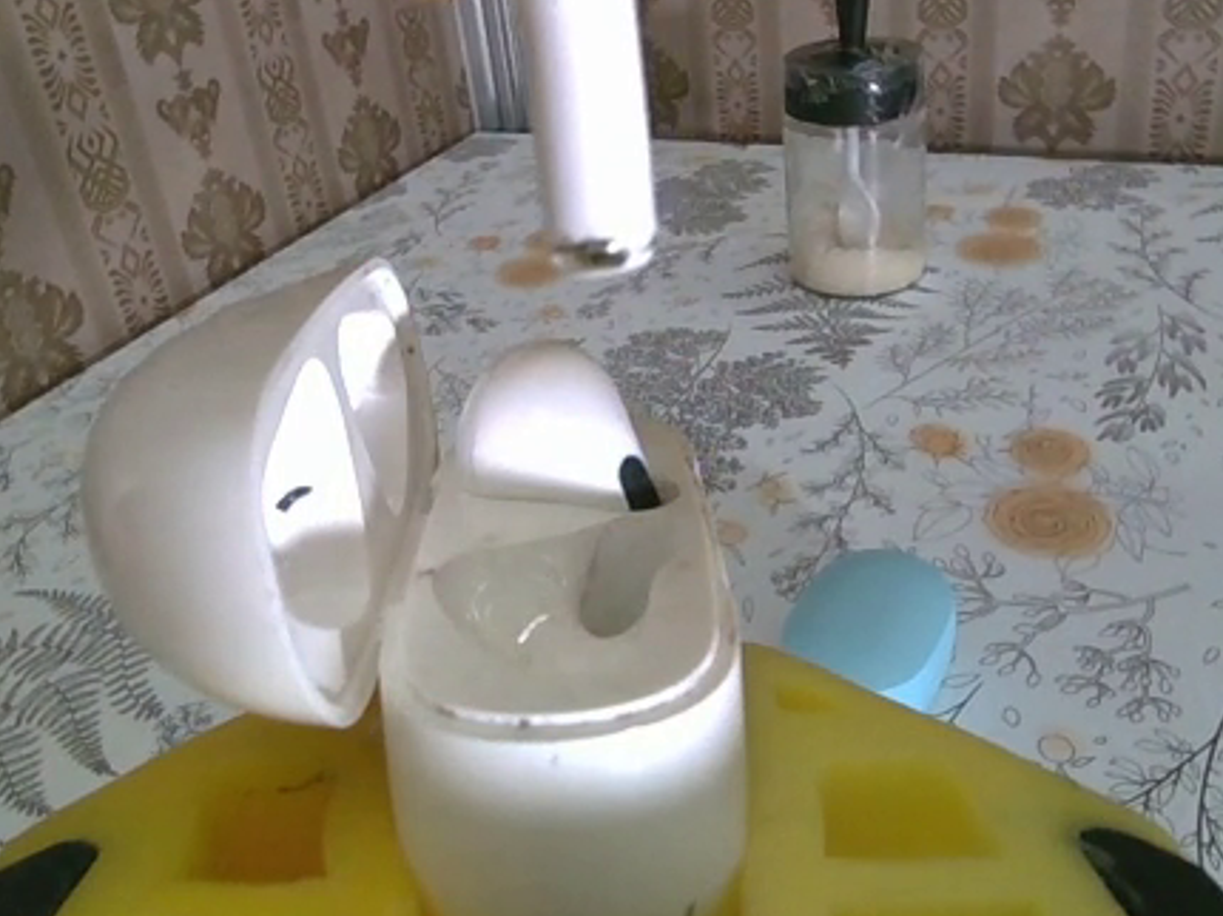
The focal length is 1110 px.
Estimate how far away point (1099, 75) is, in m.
0.670
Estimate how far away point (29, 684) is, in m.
0.355
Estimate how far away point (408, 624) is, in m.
0.062
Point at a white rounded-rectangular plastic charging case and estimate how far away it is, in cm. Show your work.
Position in the image: (288, 547)
Endpoints: (208, 320), (732, 885)
Apparent span = sqrt((732 - 208)**2 + (885 - 320)**2) = 771 px
Actual span ~ 4.5 cm
Depth = focal length * actual span / apparent span = 1110 * 4.5 / 771 = 6.5 cm
